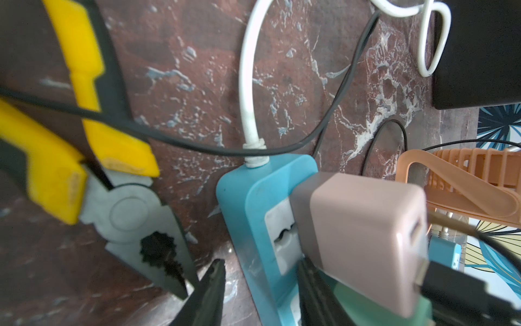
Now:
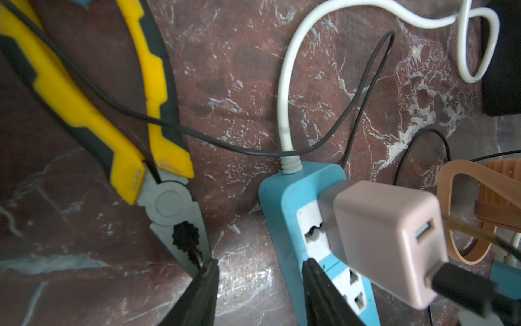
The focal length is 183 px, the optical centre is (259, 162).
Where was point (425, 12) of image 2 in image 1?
[393, 0]
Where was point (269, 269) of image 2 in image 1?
[233, 278]
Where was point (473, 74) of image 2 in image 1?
[427, 68]
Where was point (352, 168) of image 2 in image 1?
[323, 159]
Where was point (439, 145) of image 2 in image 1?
[398, 135]
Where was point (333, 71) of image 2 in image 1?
[306, 50]
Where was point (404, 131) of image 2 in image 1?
[370, 121]
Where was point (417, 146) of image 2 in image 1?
[381, 136]
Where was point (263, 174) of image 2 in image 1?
[225, 168]
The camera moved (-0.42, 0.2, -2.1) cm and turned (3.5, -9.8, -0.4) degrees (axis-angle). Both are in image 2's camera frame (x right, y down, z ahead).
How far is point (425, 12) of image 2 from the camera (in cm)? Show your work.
Same point in image 1: (393, 0)
Lens distortion: small, but non-square pixels can throw off triangulation
Estimated depth ≈ 19.9 cm
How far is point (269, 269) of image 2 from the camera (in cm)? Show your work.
Same point in image 1: (233, 278)
Lens distortion: small, but non-square pixels can throw off triangulation
Estimated depth ≈ 13.0 cm
